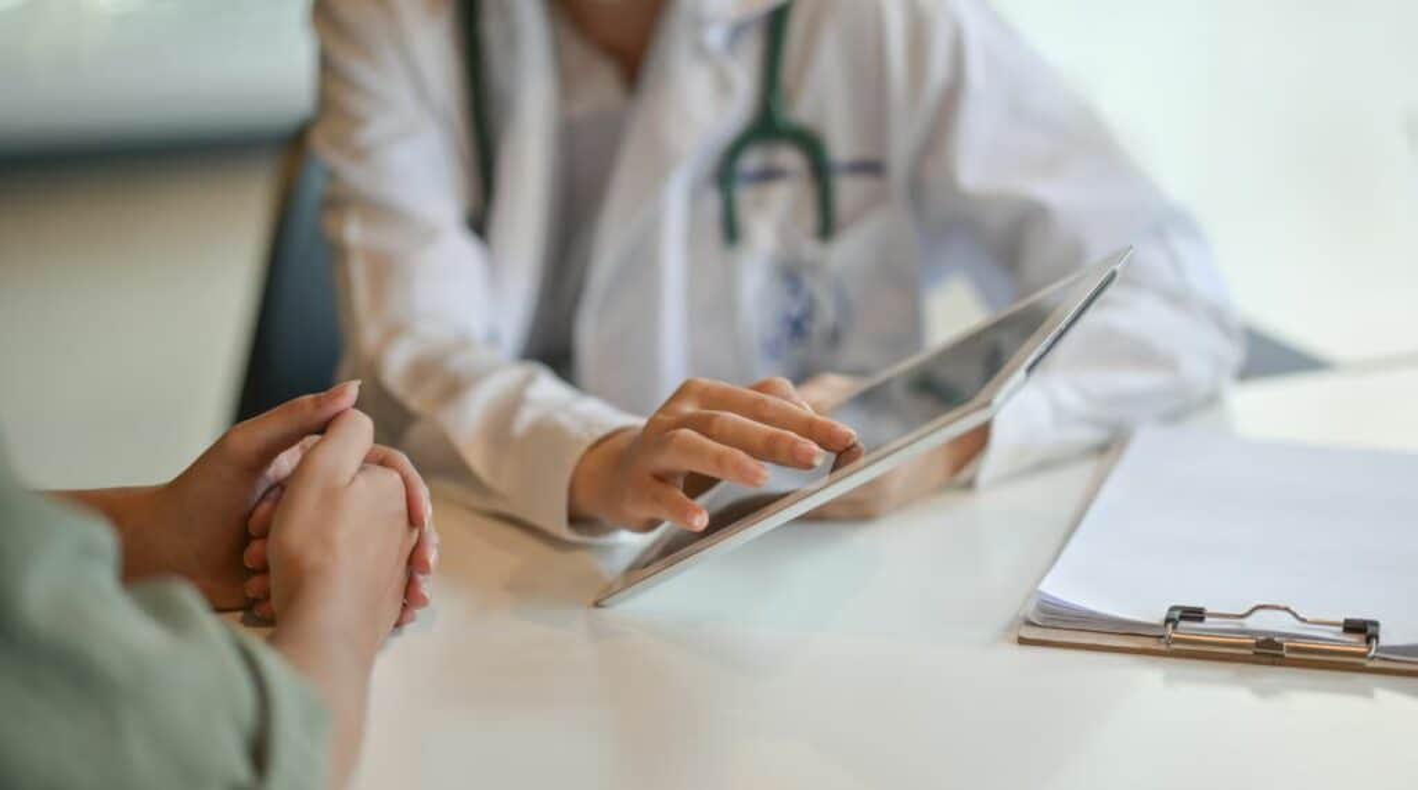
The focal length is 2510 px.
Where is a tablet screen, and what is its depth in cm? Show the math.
Pixel: (880, 417)
Opposite edges: (633, 566), (1054, 306)
Apparent span = sqrt((1054 - 633)^2 + (566 - 306)^2) = 495 px
Real span: about 20.7 cm
Depth = focal length * real span / apparent span = 2510 * 20.7 / 495 = 105.0 cm
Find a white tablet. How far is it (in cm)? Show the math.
Pixel: (885, 427)
Opposite edges: (596, 602), (1127, 257)
Apparent span = sqrt((1127 - 596)^2 + (602 - 257)^2) = 633 px
Real span: about 25.1 cm
Depth = focal length * real span / apparent span = 2510 * 25.1 / 633 = 99.5 cm
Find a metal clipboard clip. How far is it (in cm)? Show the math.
Pixel: (1266, 643)
Opposite edges: (1165, 628), (1377, 643)
Apparent span = sqrt((1377 - 1165)^2 + (643 - 628)^2) = 213 px
Real span: about 8.0 cm
Depth = focal length * real span / apparent span = 2510 * 8.0 / 213 = 94.3 cm
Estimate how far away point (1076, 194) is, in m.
1.332
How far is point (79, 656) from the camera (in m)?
0.721
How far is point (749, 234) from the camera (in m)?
1.395
